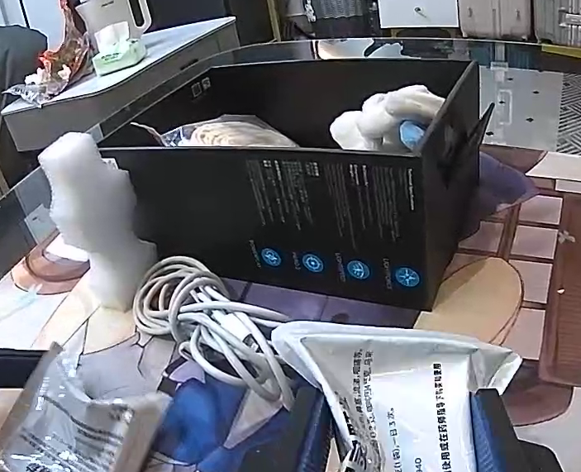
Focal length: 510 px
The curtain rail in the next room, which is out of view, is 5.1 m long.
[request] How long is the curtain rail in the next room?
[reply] The curtain rail in the next room is 5.1 m long.
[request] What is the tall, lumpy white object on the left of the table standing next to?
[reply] It is standing next to the open black box.
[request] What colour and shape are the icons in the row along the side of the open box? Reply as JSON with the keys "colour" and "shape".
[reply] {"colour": "blue", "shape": "round"}
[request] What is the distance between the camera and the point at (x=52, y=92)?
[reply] ~126.8 cm
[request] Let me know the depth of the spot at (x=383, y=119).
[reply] ~23.0 cm
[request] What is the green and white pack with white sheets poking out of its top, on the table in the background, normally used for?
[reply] Dispensing tissues
